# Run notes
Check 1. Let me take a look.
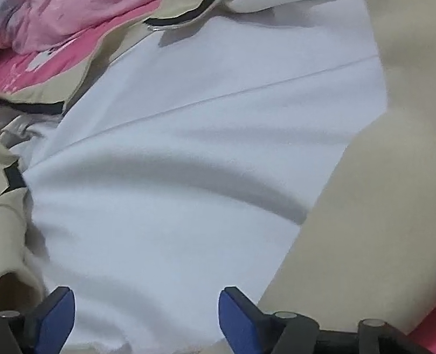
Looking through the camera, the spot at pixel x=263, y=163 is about 208 mm away.
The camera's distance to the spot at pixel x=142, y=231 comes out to 233 mm.
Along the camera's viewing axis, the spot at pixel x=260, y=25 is 321 mm out.
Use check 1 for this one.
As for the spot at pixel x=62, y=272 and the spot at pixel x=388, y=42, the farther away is the spot at pixel x=62, y=272.
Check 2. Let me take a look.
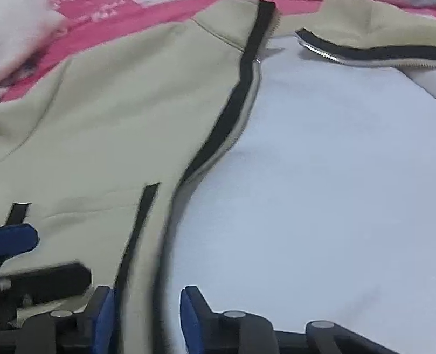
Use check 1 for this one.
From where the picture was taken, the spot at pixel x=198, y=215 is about 220 mm away.
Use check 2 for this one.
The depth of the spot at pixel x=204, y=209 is 234 mm.
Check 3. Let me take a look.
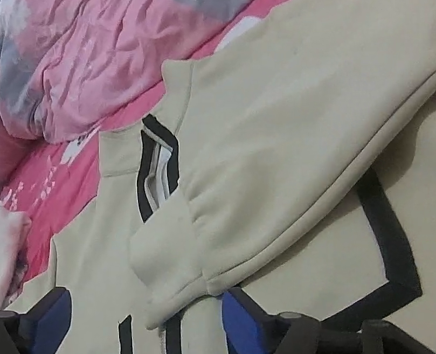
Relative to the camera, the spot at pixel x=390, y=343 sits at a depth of 80 mm.
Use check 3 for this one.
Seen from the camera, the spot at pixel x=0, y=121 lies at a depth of 1050 mm.
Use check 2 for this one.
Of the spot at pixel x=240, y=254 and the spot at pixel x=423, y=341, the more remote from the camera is the spot at pixel x=240, y=254.
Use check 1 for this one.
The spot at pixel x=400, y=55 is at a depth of 176 mm.
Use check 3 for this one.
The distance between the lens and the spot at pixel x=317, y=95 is 253 mm.
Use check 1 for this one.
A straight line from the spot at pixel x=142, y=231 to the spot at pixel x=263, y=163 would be 82 mm long.
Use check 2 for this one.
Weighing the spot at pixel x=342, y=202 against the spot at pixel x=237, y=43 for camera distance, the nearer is the spot at pixel x=342, y=202.
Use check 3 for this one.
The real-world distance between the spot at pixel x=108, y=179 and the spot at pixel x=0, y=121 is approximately 759 mm.
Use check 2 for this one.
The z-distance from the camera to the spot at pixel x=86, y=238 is 230 mm.
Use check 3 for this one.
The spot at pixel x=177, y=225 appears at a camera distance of 295 mm.
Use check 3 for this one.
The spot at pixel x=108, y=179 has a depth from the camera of 499 mm.
